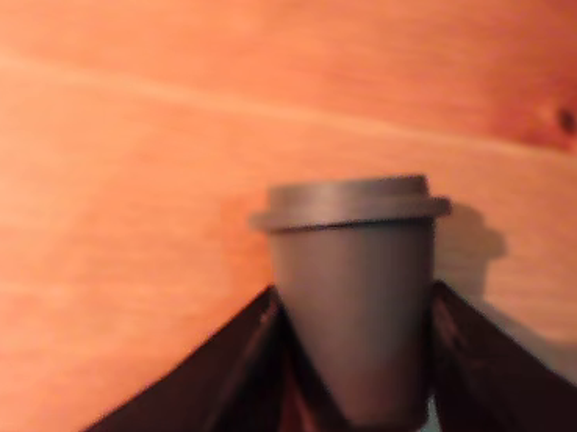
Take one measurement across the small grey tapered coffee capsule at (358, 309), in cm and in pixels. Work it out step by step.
Real span ≈ 4.1 cm
Edges: (348, 180), (368, 431)
Span in the image = √((368 − 348)² + (431 − 180)²) = 252 px
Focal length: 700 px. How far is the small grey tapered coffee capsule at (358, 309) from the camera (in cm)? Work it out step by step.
Distance from the camera = focal length × real span ÷ span in the image = 700 × 4.1 ÷ 252 = 11.4 cm
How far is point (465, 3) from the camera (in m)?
0.172
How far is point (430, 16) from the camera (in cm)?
16.9
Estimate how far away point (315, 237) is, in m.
0.114
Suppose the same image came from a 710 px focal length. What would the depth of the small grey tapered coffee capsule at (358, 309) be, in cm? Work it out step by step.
Distance from the camera = focal length × real span ÷ span in the image = 710 × 4.1 ÷ 252 = 11.6 cm
